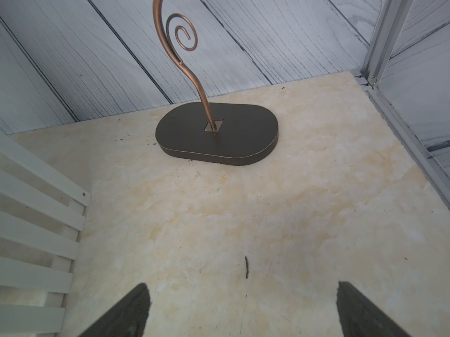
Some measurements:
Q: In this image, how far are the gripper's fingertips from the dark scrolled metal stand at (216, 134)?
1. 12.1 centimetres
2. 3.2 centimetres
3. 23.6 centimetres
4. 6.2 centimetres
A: 3
